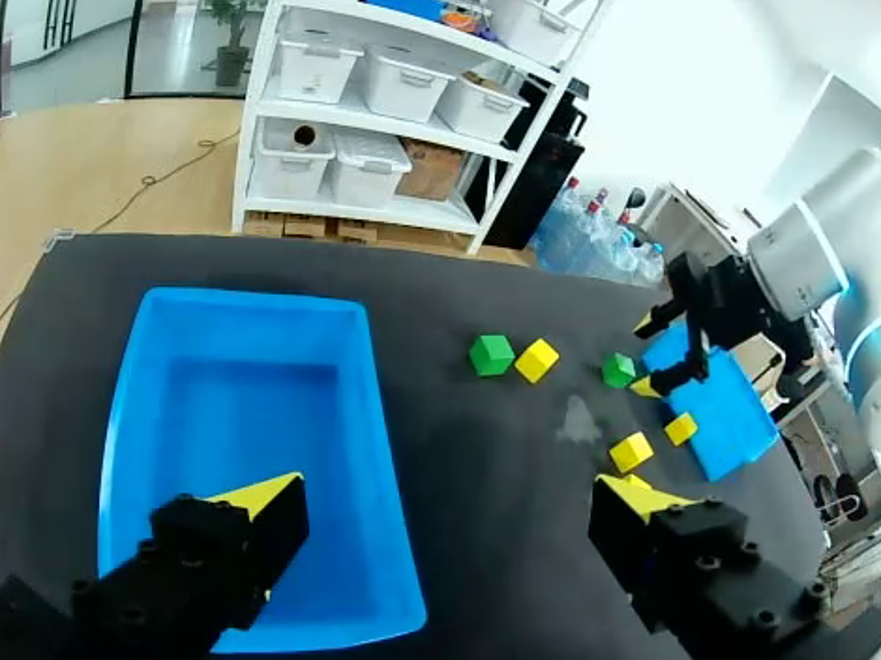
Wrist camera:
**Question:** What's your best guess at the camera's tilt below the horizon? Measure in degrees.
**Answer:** 42

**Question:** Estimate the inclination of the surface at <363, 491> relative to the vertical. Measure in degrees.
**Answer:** 6

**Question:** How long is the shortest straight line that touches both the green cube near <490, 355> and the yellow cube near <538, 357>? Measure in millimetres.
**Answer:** 23

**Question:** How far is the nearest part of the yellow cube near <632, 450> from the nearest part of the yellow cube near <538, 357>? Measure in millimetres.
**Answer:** 110

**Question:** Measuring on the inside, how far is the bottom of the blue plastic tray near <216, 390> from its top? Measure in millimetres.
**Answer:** 66

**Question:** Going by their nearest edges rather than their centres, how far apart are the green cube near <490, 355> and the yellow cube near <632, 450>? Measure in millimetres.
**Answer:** 143

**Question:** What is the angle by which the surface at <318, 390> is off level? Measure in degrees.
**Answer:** 1

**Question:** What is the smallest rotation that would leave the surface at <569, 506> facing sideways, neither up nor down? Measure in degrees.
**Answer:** 90

